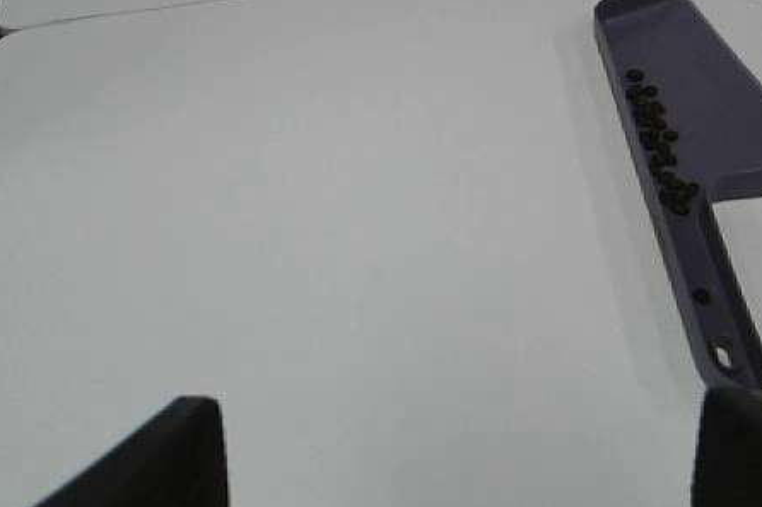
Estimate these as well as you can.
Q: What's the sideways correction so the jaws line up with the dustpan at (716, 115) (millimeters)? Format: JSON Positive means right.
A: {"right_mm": 164}
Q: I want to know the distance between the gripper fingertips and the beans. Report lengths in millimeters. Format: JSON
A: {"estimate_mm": 407}
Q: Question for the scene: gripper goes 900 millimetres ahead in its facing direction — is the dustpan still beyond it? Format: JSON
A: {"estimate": false}
